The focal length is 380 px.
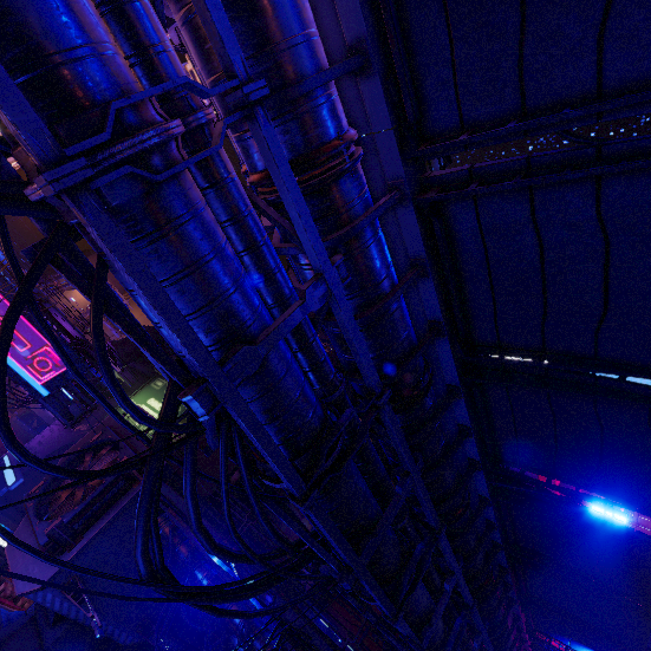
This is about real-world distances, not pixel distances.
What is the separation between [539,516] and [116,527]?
50.5ft

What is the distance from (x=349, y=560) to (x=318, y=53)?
8.03 m

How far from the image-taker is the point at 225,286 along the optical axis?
15.1 ft

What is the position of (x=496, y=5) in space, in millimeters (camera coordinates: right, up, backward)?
(2095, 3899, -4631)

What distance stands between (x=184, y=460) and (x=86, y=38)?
5098 millimetres

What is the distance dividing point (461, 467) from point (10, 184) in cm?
1197

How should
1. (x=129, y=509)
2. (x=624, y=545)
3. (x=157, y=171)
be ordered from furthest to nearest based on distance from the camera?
(x=129, y=509) > (x=624, y=545) > (x=157, y=171)

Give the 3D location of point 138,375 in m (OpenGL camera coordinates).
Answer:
(-17.25, -4.63, -35.29)

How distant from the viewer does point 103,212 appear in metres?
3.38

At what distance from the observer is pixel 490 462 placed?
34.1ft

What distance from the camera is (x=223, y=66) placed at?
4137mm

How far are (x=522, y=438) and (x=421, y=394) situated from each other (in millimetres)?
3480

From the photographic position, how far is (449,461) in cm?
934

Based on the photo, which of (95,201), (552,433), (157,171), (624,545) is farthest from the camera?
(624,545)

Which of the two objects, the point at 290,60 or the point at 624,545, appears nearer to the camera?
the point at 290,60

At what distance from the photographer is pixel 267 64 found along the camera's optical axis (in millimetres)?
4790

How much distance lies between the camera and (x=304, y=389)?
19.4ft

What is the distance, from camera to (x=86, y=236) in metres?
4.11

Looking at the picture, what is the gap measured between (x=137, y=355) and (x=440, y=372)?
33488 mm

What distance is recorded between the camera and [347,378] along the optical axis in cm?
786

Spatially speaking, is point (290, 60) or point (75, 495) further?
point (75, 495)

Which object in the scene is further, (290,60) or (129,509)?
(129,509)

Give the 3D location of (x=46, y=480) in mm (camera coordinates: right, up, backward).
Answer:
(-12192, -6797, -16690)
